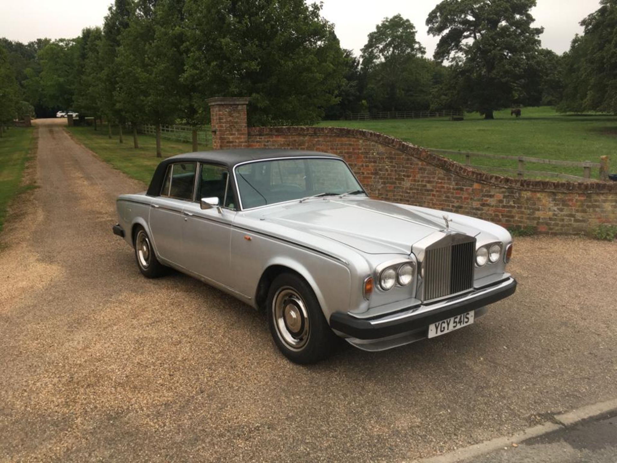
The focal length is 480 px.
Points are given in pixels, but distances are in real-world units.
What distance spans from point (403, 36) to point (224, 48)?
71.4 m

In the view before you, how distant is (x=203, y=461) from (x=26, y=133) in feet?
183

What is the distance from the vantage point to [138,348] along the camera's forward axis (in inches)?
156

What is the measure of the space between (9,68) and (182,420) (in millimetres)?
41624

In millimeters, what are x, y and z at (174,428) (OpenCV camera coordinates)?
(-818, 1206, 2914)

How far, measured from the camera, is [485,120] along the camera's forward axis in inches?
2154

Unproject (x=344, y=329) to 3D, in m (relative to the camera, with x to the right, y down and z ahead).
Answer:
(0.24, 0.65, 3.15)

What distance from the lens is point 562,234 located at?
7.50 meters

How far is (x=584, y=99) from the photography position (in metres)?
35.5

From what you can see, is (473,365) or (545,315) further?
(545,315)

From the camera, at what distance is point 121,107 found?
26.1 metres

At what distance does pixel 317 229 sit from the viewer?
12.2 feet

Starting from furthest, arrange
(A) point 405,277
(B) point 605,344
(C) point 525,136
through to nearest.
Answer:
(C) point 525,136, (B) point 605,344, (A) point 405,277

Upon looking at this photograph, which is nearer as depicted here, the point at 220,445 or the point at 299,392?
the point at 220,445

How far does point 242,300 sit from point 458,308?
1846 millimetres

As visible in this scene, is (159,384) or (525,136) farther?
(525,136)

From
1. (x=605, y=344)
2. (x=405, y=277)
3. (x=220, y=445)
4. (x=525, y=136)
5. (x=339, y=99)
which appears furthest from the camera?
(x=525, y=136)

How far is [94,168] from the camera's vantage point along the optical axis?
66.3 ft

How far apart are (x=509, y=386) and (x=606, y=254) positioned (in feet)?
14.2

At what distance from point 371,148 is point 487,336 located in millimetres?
5318

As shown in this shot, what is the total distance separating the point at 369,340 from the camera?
3.17 m

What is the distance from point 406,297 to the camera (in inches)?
132

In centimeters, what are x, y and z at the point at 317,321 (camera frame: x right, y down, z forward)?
(6, 64, 341)
